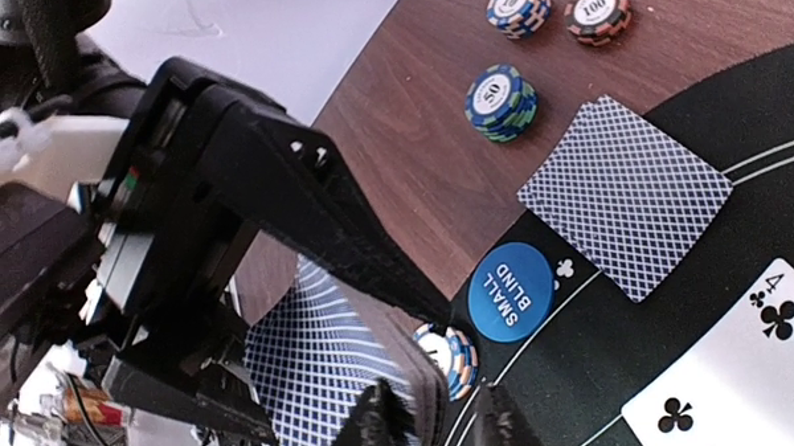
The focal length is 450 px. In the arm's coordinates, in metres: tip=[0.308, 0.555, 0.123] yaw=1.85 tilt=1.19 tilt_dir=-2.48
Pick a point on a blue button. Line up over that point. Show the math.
Blue button: at (511, 287)
Going straight down, the gripper lands at: (435, 404)
Error right in the image ≈ -0.039 m (measured in the arm's xy plane; from this camera angle, the point appears right of the landing spot)
Error up in the image ≈ 0.063 m
Image right, in the arm's axes = (cos(yaw), sin(yaw)) = (cos(1.85), sin(1.85)) = (-0.276, 0.961)
Image up, in the arm's axes = (-sin(yaw), cos(yaw)) = (-0.961, -0.276)
Move = error right × image right + error up × image up = -0.039 × (-0.276, 0.961) + 0.063 × (-0.961, -0.276) = (-0.050, -0.055) m
Goal = tip + move = (0.308, 0.555) + (-0.050, -0.055) = (0.258, 0.500) m
Distance to move = √((-0.050)² + (-0.055)²) = 0.074 m
Lined up before moving (within 0.02 m)? 0.074 ≥ 0.02, so no
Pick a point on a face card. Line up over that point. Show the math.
Face card: at (747, 402)
Going straight down, the gripper lands at: (435, 404)
Error right in the image ≈ 0.054 m
Error up in the image ≈ -0.011 m
Image right, in the arm's axes = (cos(yaw), sin(yaw)) = (cos(1.85), sin(1.85)) = (-0.276, 0.961)
Image up, in the arm's axes = (-sin(yaw), cos(yaw)) = (-0.961, -0.276)
Move = error right × image right + error up × image up = 0.054 × (-0.276, 0.961) + (-0.011) × (-0.961, -0.276) = (-0.004, 0.055) m
Goal = tip + move = (0.308, 0.555) + (-0.004, 0.055) = (0.304, 0.610) m
Distance to move = √((-0.004)² + 0.055²) = 0.055 m
Lined up before moving (within 0.02 m)? 0.055 ≥ 0.02, so no
